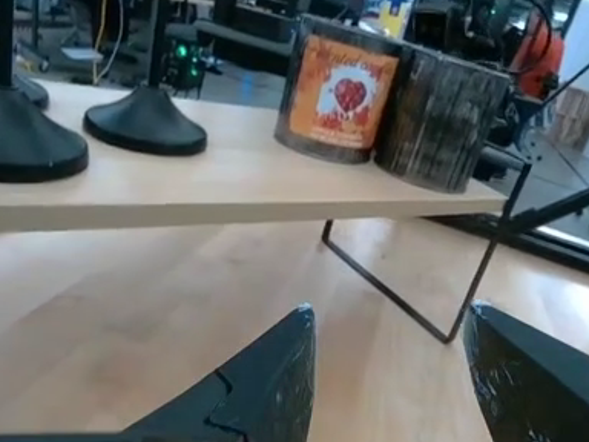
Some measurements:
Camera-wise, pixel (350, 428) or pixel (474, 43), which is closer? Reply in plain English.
Pixel (350, 428), I think.
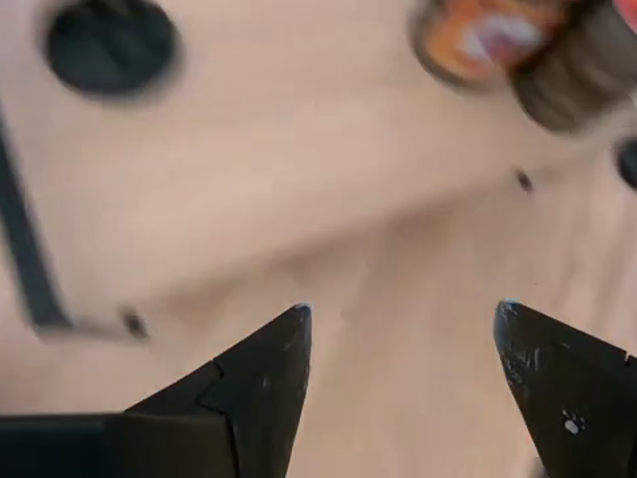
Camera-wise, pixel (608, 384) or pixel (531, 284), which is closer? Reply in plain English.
Pixel (608, 384), I think.
